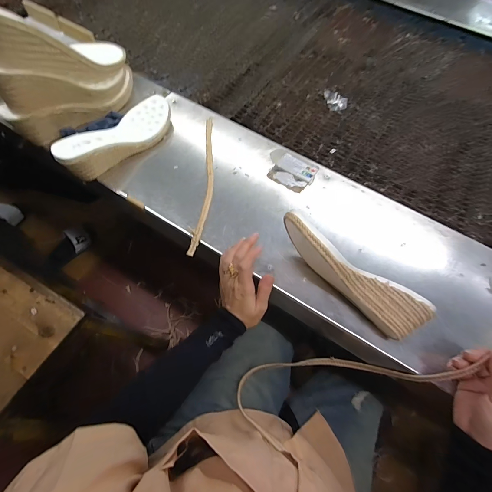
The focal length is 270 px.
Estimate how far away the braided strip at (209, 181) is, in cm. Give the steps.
Edges: (211, 119), (191, 257)
Physical size: about 24.8 cm
Apparent size = sqrt((211 - 191)^2 + (257 - 119)^2) = 139 px
Distance from the camera = focal length * physical size / apparent size = 270 * 24.8 / 139 = 48.2 cm
